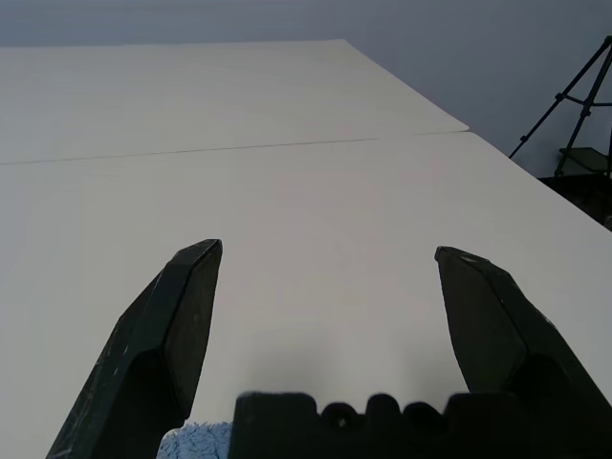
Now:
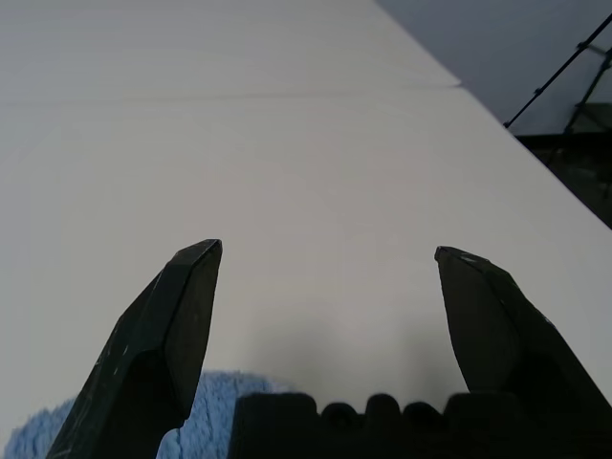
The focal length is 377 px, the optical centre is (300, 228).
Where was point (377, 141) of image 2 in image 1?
[393, 182]
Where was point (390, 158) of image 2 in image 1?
[409, 197]
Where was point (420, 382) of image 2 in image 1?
hidden
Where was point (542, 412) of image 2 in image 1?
on the gripper
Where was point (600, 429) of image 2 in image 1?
on the gripper
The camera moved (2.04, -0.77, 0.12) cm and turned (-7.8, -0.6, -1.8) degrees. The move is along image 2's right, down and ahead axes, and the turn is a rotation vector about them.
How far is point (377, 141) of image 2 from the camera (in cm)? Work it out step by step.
Same point in image 1: (393, 182)
Lens distortion: small
With the camera's turn undone = (393, 182) rotated by (7.8, 0.6, 1.8) degrees = (402, 132)
Parallax in x = 402 - 377 = 25 px
Pixels from centre = 402 - 300 = 102 px
Depth = (focal length * move right - pixels from centre * move ahead) / parallax = (377 * 2.04 - 102 * 0.12) / 25 = (769.08 - 12.24) / 25 = 756.84 / 25 = 30.3 cm
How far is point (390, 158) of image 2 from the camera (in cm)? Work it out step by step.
Same point in image 1: (409, 197)
Lens distortion: small
With the camera's turn undone = (409, 197) rotated by (7.8, 0.6, 1.8) degrees = (417, 148)
Parallax in x = 417 - 390 = 27 px
Pixels from centre = 417 - 300 = 117 px
Depth = (focal length * move right - pixels from centre * move ahead) / parallax = (377 * 2.04 - 117 * 0.12) / 27 = (769.08 - 14.04) / 27 = 755.04 / 27 = 28.0 cm
